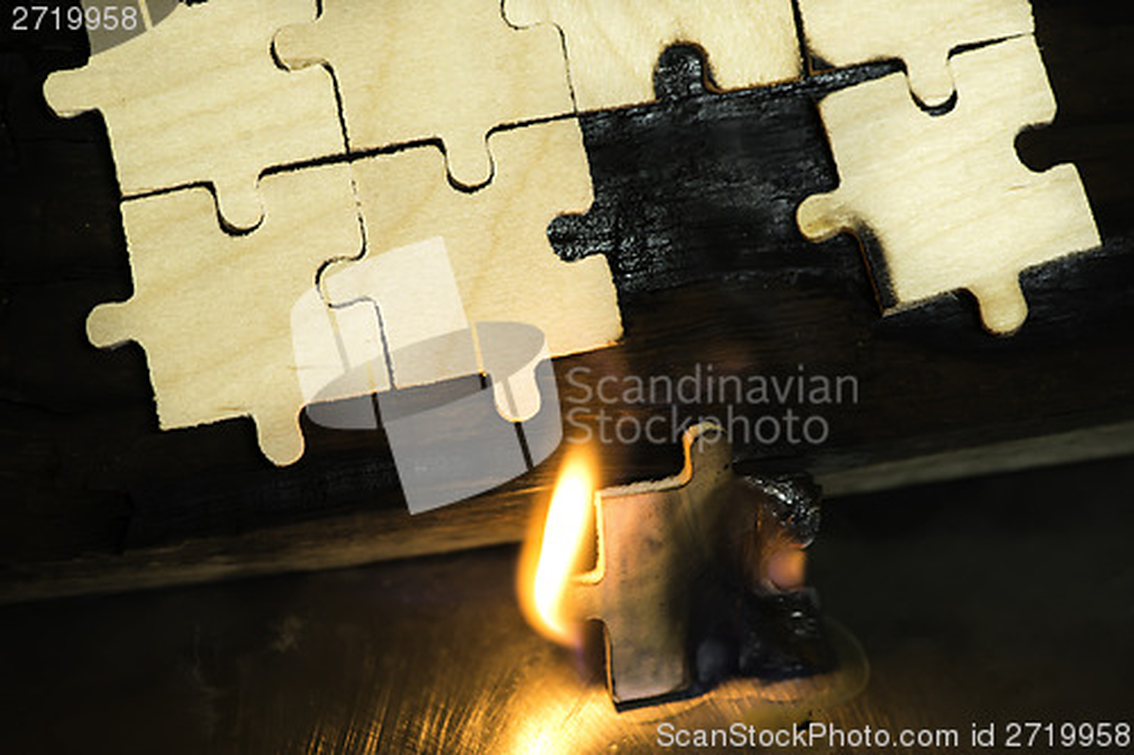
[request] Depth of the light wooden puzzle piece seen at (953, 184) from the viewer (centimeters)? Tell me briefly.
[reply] Estimated at 26.1 centimeters.
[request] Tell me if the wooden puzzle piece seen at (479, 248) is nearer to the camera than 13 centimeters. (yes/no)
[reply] No.
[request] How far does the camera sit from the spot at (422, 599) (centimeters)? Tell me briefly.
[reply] About 28.7 centimeters.
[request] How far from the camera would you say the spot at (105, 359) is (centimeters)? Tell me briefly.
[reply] 26.2 centimeters from the camera.
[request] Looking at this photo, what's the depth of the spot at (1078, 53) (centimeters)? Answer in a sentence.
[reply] It's 26.7 centimeters away.
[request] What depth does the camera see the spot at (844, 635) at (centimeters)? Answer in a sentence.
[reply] The camera is 27.7 centimeters from the spot at (844, 635).
